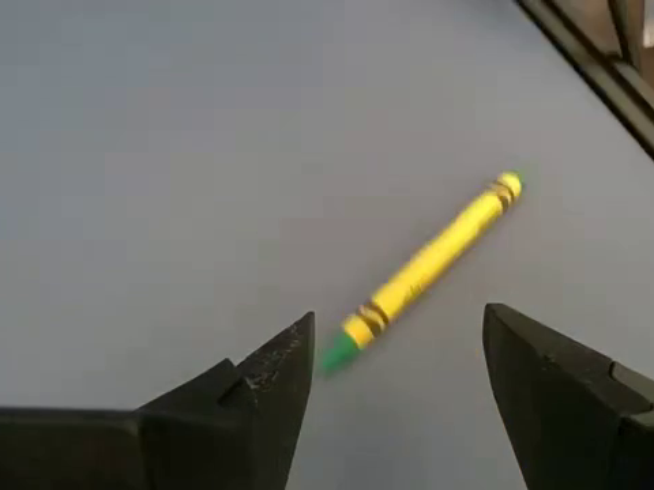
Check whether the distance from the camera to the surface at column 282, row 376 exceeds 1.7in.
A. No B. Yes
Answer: B
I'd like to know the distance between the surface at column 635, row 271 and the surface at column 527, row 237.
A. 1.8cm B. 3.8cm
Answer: B
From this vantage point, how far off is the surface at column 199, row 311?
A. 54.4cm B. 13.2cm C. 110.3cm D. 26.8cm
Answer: B
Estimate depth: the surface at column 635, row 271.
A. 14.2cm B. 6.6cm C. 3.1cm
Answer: A
